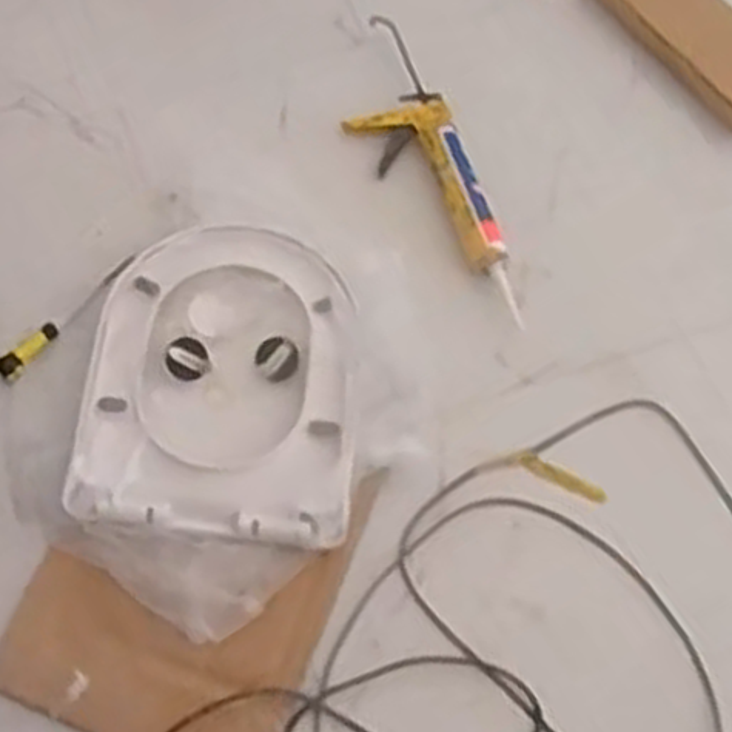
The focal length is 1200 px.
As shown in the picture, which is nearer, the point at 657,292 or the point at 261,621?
the point at 261,621

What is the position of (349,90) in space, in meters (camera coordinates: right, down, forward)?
(-0.025, -0.400, 1.726)

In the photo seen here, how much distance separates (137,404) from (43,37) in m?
0.63

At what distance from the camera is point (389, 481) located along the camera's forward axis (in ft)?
4.78

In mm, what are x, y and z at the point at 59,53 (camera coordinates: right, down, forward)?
(-450, -460, 1706)

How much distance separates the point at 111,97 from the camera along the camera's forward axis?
1.69 metres

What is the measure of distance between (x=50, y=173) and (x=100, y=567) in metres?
0.57

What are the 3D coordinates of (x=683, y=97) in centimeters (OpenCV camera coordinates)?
(46.1, -39.3, 179.3)

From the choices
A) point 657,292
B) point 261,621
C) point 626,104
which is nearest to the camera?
point 261,621

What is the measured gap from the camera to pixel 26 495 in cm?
139.8

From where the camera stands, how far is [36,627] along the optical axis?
1.35 meters

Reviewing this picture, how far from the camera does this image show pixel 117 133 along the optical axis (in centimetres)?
166.6

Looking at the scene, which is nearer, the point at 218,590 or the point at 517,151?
the point at 218,590

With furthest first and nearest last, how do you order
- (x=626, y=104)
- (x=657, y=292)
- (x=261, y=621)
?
(x=626, y=104) > (x=657, y=292) > (x=261, y=621)

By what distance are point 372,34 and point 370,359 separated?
0.56m

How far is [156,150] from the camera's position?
1.65 meters

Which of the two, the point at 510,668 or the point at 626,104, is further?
the point at 626,104

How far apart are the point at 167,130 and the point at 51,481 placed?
1.823ft

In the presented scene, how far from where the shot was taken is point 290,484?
1.41 meters

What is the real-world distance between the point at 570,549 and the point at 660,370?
0.868 ft

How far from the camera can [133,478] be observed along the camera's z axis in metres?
1.41

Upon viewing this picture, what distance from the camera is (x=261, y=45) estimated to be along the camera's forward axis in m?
1.76

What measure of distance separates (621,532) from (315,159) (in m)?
0.64
